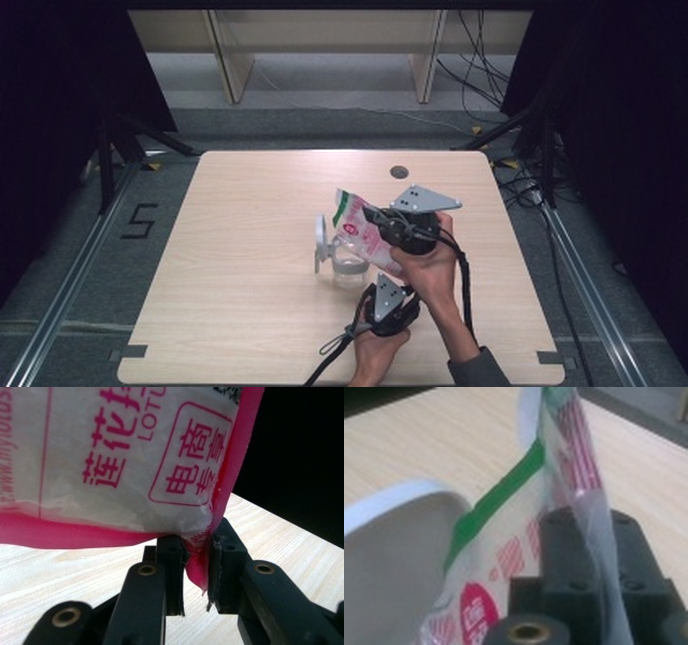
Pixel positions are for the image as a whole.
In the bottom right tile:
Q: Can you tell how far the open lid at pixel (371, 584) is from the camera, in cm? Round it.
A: 18 centimeters.
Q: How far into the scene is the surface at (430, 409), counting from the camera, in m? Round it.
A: 0.57 meters.
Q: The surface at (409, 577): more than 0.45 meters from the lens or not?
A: No.
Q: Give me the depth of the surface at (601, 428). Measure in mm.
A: 553 millimeters.
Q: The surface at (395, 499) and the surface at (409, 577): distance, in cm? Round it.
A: 4 centimeters.
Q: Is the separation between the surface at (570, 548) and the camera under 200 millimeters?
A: Yes.
